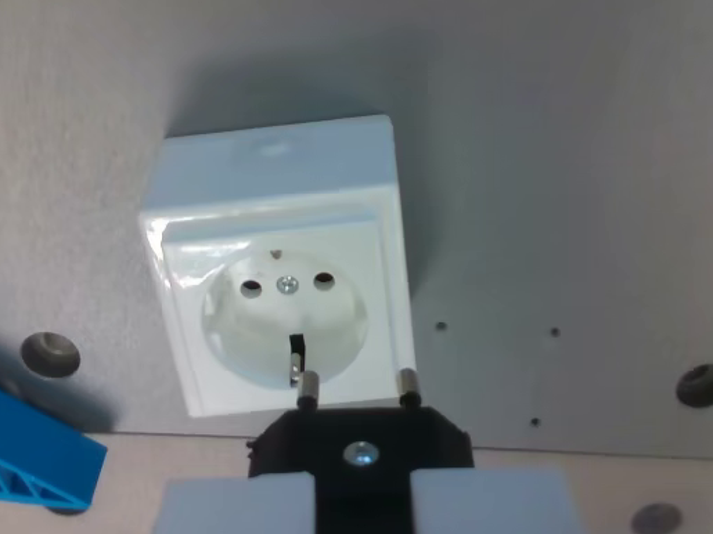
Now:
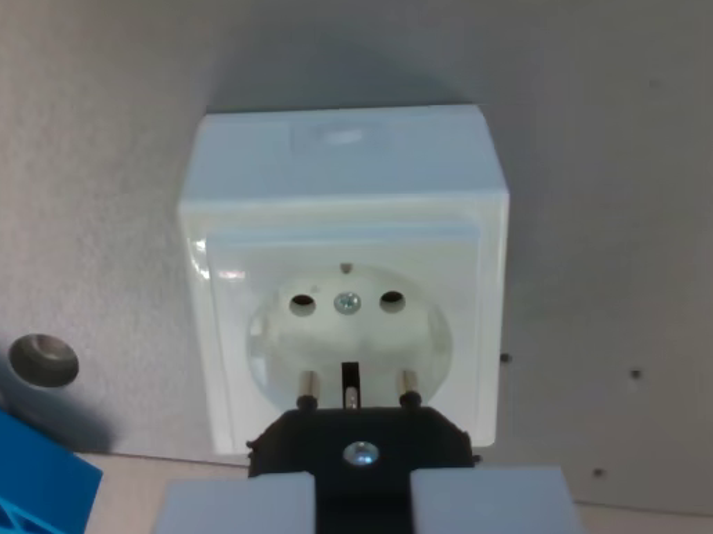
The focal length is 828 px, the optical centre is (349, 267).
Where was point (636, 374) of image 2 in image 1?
[554, 333]
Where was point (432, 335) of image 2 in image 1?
[355, 306]
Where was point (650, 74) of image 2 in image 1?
[527, 79]
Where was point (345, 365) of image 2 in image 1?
[292, 337]
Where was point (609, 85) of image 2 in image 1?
[495, 90]
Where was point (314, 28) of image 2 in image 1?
[246, 62]
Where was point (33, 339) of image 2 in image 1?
[41, 338]
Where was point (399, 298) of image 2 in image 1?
[329, 278]
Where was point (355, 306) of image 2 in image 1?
[294, 287]
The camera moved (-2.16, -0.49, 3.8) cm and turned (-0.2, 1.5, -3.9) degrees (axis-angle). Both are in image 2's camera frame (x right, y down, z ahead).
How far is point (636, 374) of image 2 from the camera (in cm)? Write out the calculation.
Match in image 1: (554, 333)
Lens distortion: small
Without the rotation = (554, 333) rotated by (0.2, -1.5, 3.9) degrees = (526, 343)
Shift in x = 526 - 636 = -110 px
Pixels from centre = 526 - 349 = 177 px
Depth = (focal length · move right - pixels from centre · move ahead) / shift = (828 · (-2.16) - 177 · 3.8) / (-110) = (-1788.48 - 672.6) / (-110) = -2461.08 / (-110) = 22.4 cm
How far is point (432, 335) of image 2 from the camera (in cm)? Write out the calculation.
Match in image 1: (355, 306)
Lens distortion: small
Without the rotation = (355, 306) rotated by (0.2, -1.5, 3.9) degrees = (331, 303)
Shift in x = 331 - 432 = -101 px
Pixels from centre = 331 - 349 = -18 px
Depth = (focal length · move right - pixels from centre · move ahead) / shift = (828 · (-2.16) - (-18) · 3.8) / (-101) = (-1788.48 - (-68.4)) / (-101) = -1720.08 / (-101) = 17.0 cm
